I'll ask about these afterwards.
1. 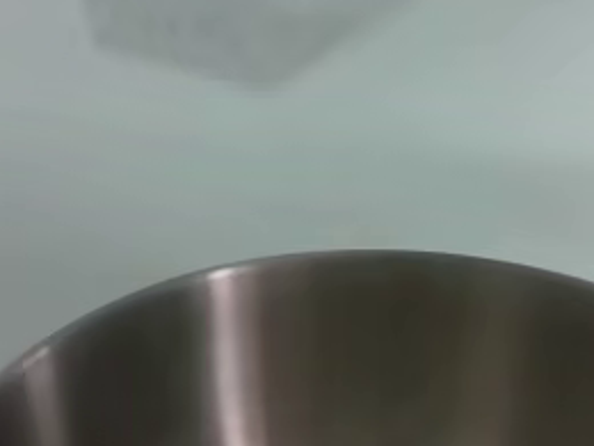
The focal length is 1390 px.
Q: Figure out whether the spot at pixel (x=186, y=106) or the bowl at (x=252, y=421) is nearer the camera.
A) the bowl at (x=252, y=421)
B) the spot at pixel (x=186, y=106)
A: A
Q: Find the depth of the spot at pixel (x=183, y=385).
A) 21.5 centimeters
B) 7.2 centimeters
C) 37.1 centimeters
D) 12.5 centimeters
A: C
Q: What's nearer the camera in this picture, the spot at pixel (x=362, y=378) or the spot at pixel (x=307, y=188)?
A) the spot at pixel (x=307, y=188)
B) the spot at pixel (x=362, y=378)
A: B
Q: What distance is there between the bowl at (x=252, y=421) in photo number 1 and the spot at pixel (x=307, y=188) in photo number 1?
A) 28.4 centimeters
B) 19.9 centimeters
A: B
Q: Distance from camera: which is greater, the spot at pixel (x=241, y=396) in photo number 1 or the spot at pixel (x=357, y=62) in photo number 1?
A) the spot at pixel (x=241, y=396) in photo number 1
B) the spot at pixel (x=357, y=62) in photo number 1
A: B
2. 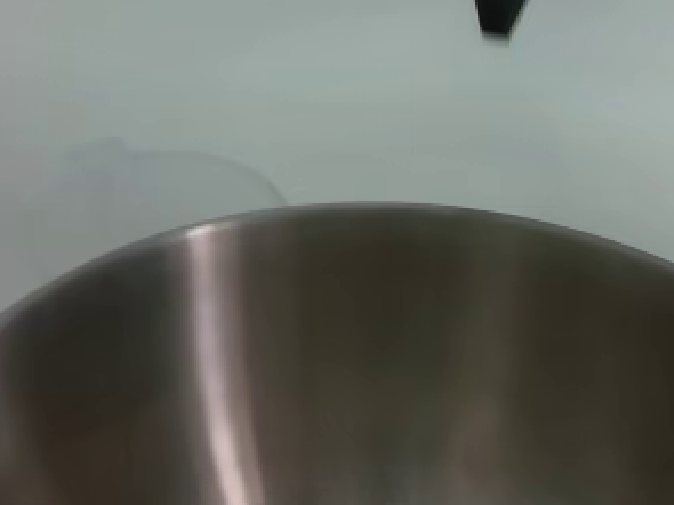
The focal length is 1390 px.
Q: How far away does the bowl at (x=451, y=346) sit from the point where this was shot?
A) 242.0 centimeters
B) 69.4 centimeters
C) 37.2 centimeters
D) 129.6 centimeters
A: C
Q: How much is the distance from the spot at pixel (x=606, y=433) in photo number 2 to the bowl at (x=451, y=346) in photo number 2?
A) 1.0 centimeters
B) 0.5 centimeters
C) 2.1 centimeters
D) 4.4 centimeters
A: D
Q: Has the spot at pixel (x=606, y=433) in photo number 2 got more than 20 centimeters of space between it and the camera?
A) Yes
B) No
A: A
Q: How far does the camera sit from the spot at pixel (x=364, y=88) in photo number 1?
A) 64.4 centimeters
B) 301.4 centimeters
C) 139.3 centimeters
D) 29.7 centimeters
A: A
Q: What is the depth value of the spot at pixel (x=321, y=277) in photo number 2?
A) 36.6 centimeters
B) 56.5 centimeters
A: A
